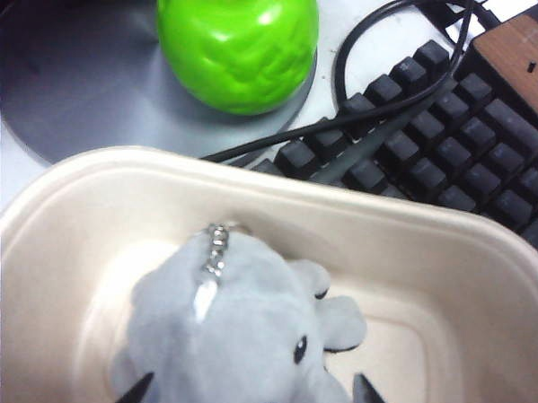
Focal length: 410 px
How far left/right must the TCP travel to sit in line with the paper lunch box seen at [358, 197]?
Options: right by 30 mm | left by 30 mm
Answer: right by 30 mm
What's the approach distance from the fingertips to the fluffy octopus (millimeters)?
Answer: 14 mm.
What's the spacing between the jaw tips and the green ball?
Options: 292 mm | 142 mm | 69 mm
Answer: 142 mm
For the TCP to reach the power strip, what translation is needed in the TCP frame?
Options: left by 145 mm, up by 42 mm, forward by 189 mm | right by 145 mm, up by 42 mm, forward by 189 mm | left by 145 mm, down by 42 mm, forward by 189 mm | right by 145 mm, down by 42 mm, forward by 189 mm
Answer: right by 145 mm, up by 42 mm, forward by 189 mm
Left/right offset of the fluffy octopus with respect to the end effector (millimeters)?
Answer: Left by 7 mm.
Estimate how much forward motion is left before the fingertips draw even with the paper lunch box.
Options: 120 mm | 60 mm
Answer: 60 mm
